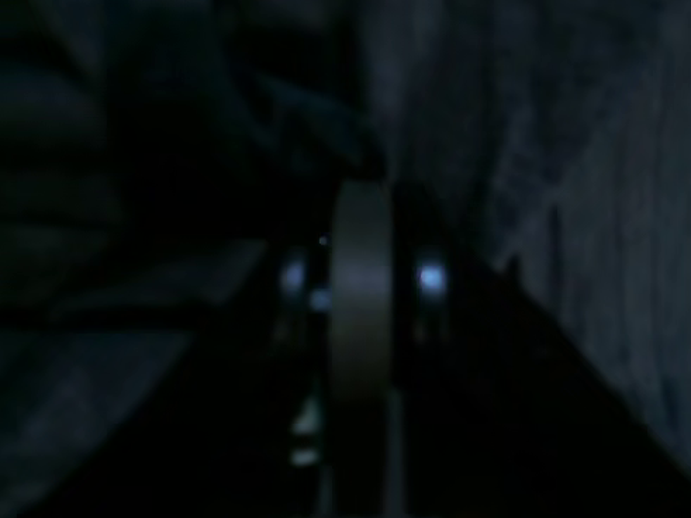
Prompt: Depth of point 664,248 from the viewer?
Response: Around 16cm.

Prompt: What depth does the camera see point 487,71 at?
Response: Around 14cm.

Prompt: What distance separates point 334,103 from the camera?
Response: Around 14cm.

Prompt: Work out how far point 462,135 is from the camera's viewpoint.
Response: Around 14cm.

